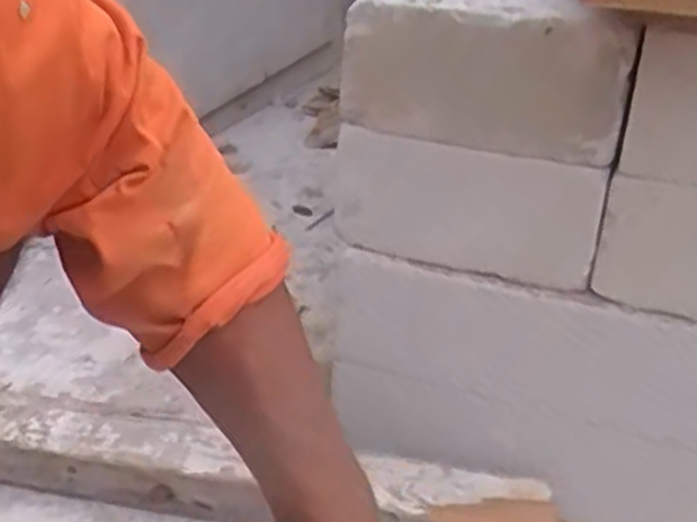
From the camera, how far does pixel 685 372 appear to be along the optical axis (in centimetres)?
63.2

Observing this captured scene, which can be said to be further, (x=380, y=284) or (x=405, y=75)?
(x=380, y=284)

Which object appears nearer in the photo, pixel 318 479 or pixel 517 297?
pixel 318 479

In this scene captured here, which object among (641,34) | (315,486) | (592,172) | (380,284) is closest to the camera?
(315,486)

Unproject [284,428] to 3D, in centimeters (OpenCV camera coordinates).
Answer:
(-2.8, 7.3, 38.1)

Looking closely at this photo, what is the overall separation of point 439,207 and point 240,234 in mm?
283

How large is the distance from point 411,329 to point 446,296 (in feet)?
0.137

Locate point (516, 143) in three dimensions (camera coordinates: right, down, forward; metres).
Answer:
(0.116, -0.081, 0.602)

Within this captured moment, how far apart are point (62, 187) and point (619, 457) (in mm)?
493

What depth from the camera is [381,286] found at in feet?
2.239

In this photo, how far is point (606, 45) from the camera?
0.560m

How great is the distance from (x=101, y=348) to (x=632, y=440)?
1.667 feet

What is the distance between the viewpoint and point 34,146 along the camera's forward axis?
12.38 inches

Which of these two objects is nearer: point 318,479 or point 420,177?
point 318,479

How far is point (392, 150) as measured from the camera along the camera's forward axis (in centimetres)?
63.9

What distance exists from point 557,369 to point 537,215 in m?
0.126

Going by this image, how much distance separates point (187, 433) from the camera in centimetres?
70.5

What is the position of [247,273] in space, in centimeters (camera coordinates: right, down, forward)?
(-4.4, 0.6, 37.5)

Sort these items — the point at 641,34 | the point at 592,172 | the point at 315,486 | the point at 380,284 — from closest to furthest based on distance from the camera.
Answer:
the point at 315,486, the point at 641,34, the point at 592,172, the point at 380,284

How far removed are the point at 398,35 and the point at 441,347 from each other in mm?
245

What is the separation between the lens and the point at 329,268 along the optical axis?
698mm

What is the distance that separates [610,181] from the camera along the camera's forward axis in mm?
598

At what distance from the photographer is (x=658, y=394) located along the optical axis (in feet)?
2.122
